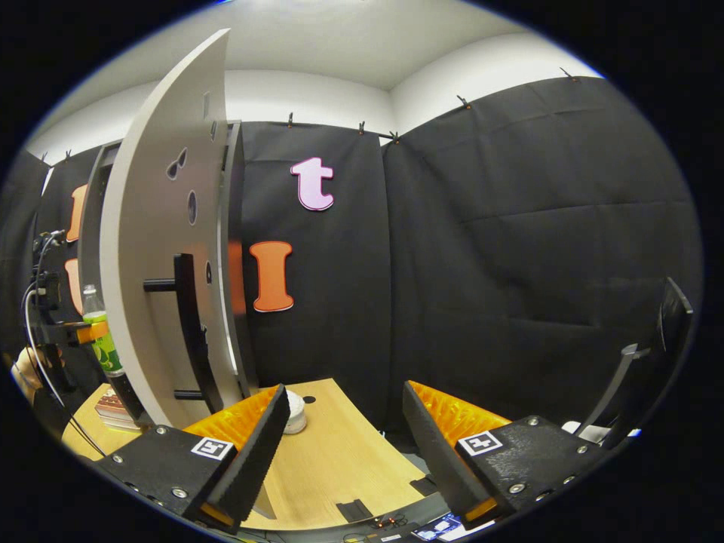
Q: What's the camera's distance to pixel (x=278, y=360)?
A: Roughly 100.5 cm from the viewpoint.
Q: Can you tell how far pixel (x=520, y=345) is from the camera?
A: Close to 64.1 cm.
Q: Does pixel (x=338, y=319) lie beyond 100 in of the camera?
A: no
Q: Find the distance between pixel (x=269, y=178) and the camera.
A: It's roughly 97.9 cm from the lens.
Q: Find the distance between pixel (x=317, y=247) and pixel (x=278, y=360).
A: Around 62.4 cm.
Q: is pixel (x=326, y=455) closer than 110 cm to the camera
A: yes
